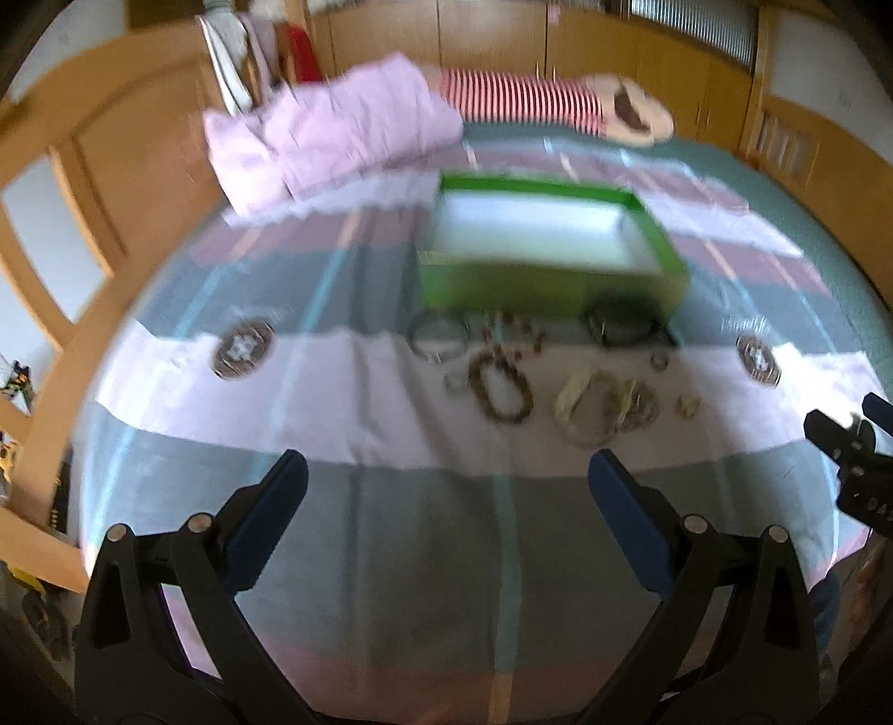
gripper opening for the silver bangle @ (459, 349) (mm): 63
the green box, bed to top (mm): 69
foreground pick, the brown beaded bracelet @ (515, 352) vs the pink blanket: brown beaded bracelet
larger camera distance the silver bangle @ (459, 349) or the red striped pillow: red striped pillow
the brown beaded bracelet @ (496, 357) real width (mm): 49
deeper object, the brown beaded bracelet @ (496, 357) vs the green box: green box
